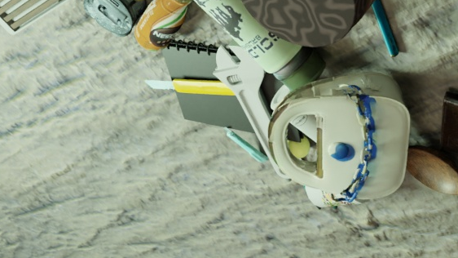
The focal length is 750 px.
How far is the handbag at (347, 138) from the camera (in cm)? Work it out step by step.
Edges: (268, 138), (409, 138)
Real size across the view ≈ 20.2 cm
Size in pixels = 409 - 268 = 141 px
Depth = focal length * real size / size in pixels = 750 * 20.2 / 141 = 107.4 cm
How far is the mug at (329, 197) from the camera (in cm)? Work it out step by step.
Edges: (305, 194), (356, 175)
Real size across the view ≈ 8.9 cm
Size in pixels = sqrt((356 - 305)^2 + (194 - 175)^2) = 54 px
Depth = focal length * real size / size in pixels = 750 * 8.9 / 54 = 123.6 cm
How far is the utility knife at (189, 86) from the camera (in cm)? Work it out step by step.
Edges: (146, 83), (229, 88)
Real size across the view ≈ 13.7 cm
Size in pixels = sqrt((229 - 146)^2 + (88 - 83)^2) = 83 px
Depth = focal length * real size / size in pixels = 750 * 13.7 / 83 = 123.8 cm
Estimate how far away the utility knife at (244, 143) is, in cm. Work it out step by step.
Edges: (225, 129), (268, 161)
Real size across the view ≈ 9.3 cm
Size in pixels = sqrt((268 - 225)^2 + (161 - 129)^2) = 54 px
Depth = focal length * real size / size in pixels = 750 * 9.3 / 54 = 129.2 cm
